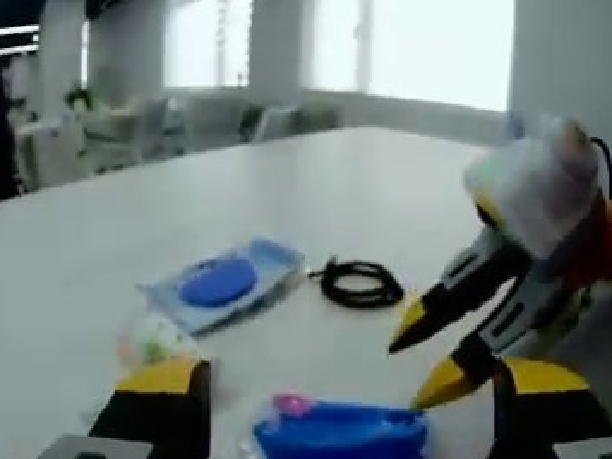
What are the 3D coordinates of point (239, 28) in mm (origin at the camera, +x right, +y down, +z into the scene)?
(-715, -1973, 3185)

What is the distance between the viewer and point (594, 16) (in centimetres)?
136.1

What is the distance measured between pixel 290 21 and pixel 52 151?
90.35 inches

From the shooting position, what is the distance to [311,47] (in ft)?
9.10

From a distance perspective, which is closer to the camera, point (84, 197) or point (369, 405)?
point (369, 405)

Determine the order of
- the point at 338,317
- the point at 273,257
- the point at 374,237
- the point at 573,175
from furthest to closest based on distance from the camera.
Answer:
the point at 374,237 → the point at 273,257 → the point at 338,317 → the point at 573,175

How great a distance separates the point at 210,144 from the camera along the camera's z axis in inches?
107.32

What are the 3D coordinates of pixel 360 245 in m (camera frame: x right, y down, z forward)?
(0.093, 0.028, 0.614)

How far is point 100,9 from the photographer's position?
470.8 centimetres

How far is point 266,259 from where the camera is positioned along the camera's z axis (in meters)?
0.52

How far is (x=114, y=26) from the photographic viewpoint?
4723 mm

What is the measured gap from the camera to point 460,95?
84.75 inches

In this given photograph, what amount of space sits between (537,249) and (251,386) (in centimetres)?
27.6

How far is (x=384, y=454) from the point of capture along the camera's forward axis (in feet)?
0.74

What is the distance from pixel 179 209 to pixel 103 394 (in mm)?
508

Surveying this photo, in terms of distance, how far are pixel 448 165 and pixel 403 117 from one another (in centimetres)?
137.7

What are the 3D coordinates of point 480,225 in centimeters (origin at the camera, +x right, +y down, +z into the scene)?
(36.5, -0.6, 70.2)

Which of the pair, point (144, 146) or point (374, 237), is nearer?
point (374, 237)

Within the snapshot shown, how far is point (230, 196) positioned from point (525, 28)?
6.800 feet

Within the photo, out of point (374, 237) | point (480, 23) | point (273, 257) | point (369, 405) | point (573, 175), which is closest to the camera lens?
point (573, 175)

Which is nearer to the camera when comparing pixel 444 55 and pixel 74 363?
pixel 74 363

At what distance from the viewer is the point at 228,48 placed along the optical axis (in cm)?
334.7

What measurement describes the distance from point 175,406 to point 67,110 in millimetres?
3652
